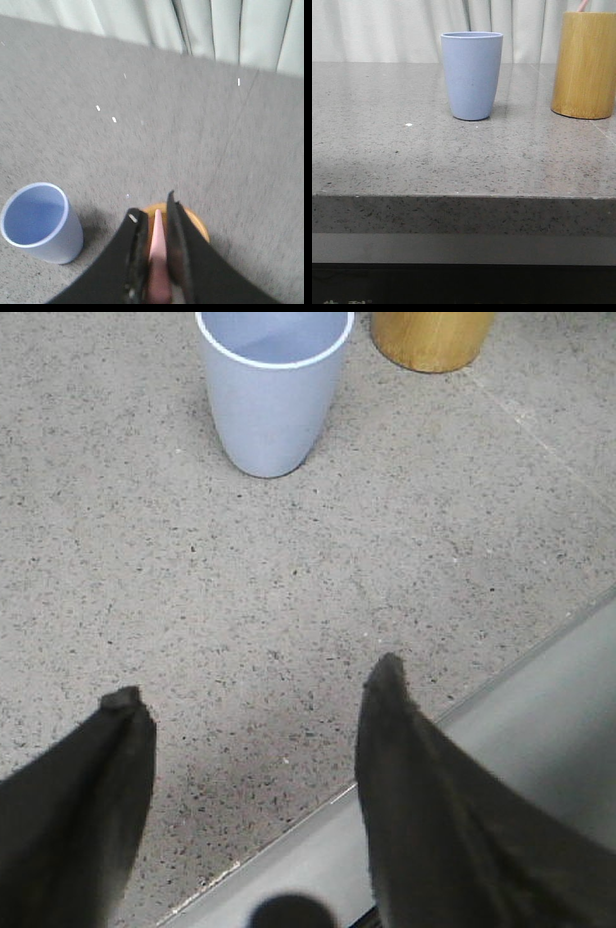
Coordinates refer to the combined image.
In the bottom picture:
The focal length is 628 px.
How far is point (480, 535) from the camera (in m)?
0.384
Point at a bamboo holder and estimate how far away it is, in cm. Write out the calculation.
Pixel: (433, 335)
Endpoints: (373, 342), (483, 342)
Size in the image = 483 − 373 = 110 px
Real size ≈ 7.3 cm
Depth = focal length × real size / size in the image = 628 × 7.3 / 110 = 41.7 cm
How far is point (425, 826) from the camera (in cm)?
8.9
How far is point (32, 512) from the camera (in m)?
0.378
